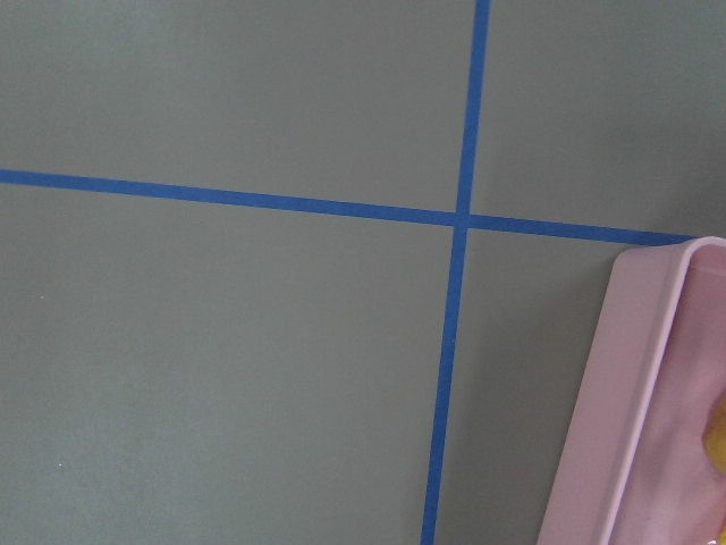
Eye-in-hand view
Q1. distance from camera to the spot at pixel (643, 95)?
A1. ~36.4 centimeters.

Q2. What's the depth to the spot at pixel (303, 41)?
A2. ~36.9 centimeters.

Q3. Say the depth of the spot at pixel (613, 369).
A3. ~32.9 centimeters.

Q4. Guess how far the spot at pixel (49, 133) is from the lens.
A4. ~38.0 centimeters.

Q5. How far does the spot at pixel (643, 95) sit from the spot at pixel (285, 379)?
A5. ~32.3 centimeters.

